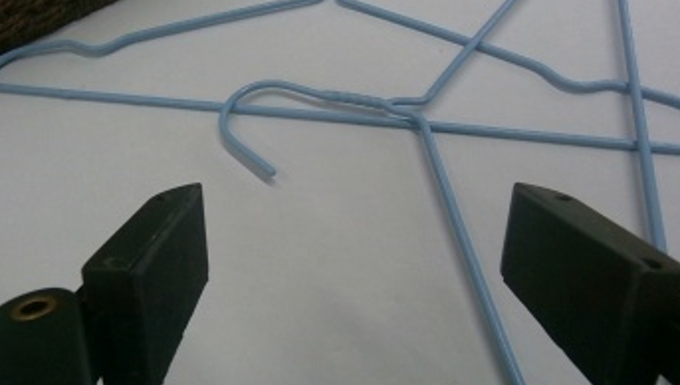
The distance between the camera and the spot at pixel x=217, y=308 comes out to 16.8 cm.
The distance between the camera and the spot at pixel x=431, y=151 comes out to 20.6 cm.
The distance between the camera and the spot at pixel x=177, y=286 comes out to 8.0 cm.
The distance between the camera and the spot at pixel x=577, y=124 comes out to 21.4 cm.
The distance between the camera and the spot at pixel x=645, y=98 comes out to 22.4 cm.
The distance between the camera and the spot at pixel x=494, y=193 comes out to 19.4 cm.
The estimated depth of the spot at pixel x=42, y=179 from the camera is 20.5 cm.
